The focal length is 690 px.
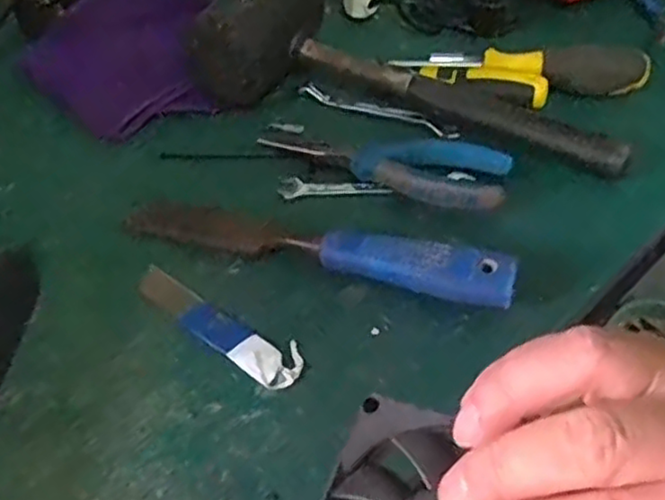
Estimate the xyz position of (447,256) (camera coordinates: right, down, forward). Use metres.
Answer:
(0.061, 0.004, 0.360)

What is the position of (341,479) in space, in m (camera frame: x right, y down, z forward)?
(0.003, 0.072, 0.215)

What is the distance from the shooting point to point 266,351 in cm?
35.0

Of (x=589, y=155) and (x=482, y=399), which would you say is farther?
(x=589, y=155)

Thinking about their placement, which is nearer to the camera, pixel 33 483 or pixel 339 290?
pixel 33 483

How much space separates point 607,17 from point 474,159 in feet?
0.736

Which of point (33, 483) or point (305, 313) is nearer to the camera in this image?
point (33, 483)

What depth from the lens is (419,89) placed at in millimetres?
452

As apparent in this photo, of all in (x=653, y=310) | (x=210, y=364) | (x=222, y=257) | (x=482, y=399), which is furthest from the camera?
(x=653, y=310)

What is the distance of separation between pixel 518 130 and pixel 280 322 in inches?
7.72

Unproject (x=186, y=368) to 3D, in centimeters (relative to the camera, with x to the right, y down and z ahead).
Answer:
(-7.4, 6.0, 34.6)

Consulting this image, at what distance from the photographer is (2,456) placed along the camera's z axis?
31.5 centimetres

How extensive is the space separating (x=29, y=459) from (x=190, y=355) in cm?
8.7

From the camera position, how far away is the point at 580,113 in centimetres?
49.1

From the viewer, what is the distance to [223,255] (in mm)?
394

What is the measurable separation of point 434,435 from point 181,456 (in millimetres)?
147

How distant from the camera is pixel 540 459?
0.175 metres

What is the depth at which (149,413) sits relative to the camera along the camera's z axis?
331mm

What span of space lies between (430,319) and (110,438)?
0.559 feet

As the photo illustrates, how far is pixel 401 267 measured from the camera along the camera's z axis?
0.362 metres

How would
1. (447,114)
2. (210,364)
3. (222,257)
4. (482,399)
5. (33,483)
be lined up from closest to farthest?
(482,399), (33,483), (210,364), (222,257), (447,114)

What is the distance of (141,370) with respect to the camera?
34.7 centimetres

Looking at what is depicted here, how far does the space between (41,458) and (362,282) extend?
0.592 ft
